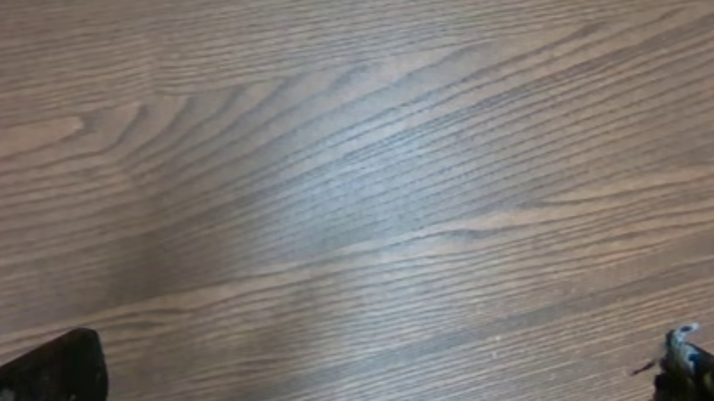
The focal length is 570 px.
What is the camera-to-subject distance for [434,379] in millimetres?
384

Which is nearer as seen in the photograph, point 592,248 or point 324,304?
point 324,304

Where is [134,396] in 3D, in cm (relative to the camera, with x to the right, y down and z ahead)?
(-13.5, 11.9, 36.1)

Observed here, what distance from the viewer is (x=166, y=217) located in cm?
36.8

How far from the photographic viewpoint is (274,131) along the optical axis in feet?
1.244

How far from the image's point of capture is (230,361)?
1.210 ft

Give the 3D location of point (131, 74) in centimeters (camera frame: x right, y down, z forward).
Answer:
(-14.6, -8.2, 37.1)

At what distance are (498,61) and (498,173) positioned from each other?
8.2cm

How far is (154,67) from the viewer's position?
37.2 centimetres

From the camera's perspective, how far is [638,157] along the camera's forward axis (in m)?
0.410

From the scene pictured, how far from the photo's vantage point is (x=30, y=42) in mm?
364

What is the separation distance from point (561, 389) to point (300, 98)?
270mm

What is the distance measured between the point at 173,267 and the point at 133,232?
33 millimetres

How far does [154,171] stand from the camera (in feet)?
1.211

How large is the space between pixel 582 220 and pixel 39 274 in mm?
361

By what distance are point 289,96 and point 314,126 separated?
2.6 cm

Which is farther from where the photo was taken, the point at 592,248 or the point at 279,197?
the point at 592,248

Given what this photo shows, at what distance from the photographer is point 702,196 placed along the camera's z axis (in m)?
0.414

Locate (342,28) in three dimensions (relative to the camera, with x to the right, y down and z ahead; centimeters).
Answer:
(-1.0, -12.0, 38.9)

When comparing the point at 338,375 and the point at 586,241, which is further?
the point at 586,241

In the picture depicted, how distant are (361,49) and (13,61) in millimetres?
222
